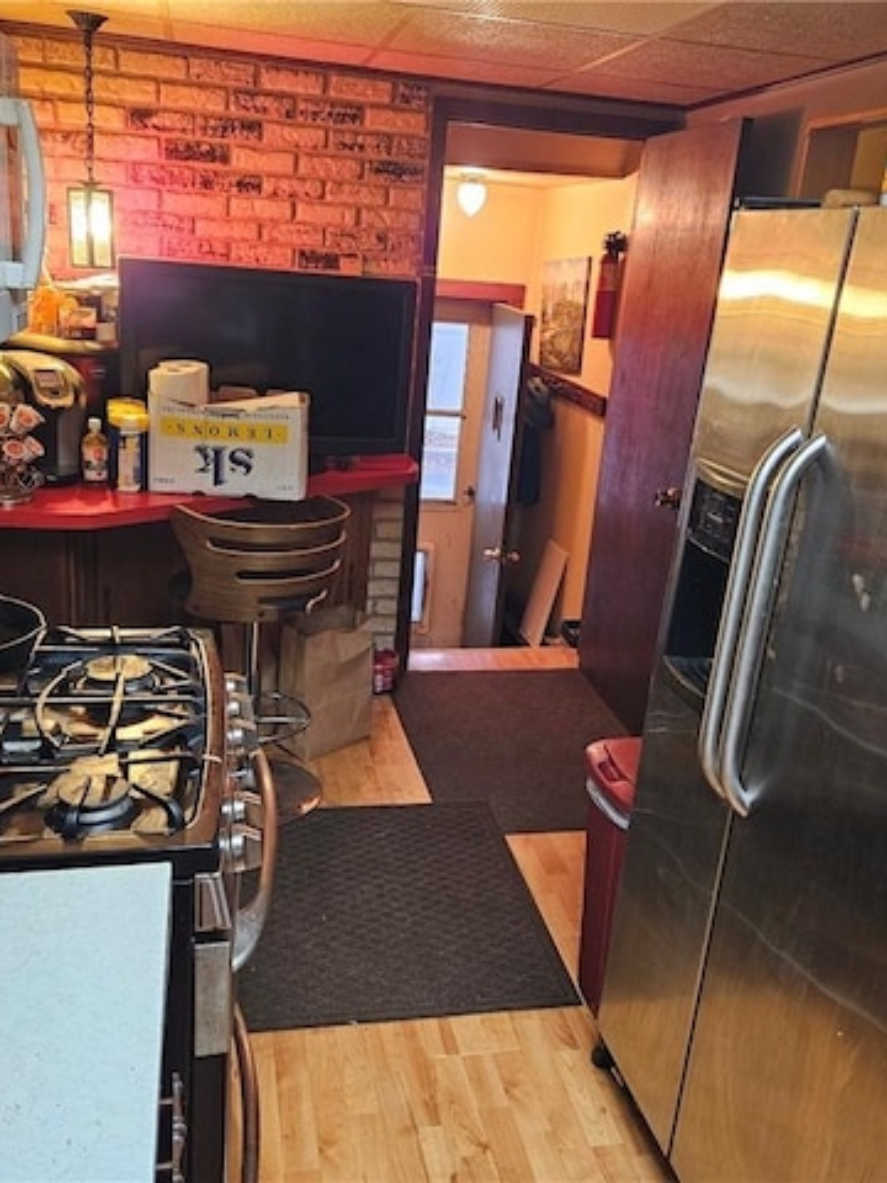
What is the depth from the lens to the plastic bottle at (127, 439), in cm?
302.5
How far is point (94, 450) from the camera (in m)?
3.047
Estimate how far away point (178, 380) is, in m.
2.988
